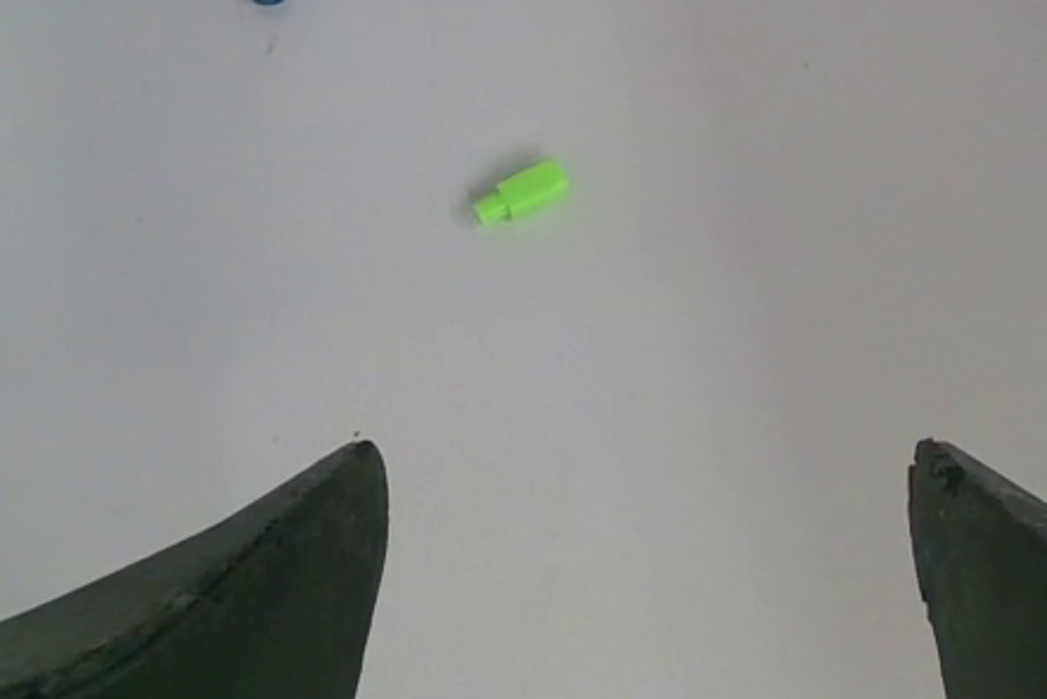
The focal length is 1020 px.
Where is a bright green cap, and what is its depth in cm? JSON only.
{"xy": [531, 190], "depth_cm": 37.7}
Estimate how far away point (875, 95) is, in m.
0.412
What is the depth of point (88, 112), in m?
0.373
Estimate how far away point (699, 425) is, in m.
0.371
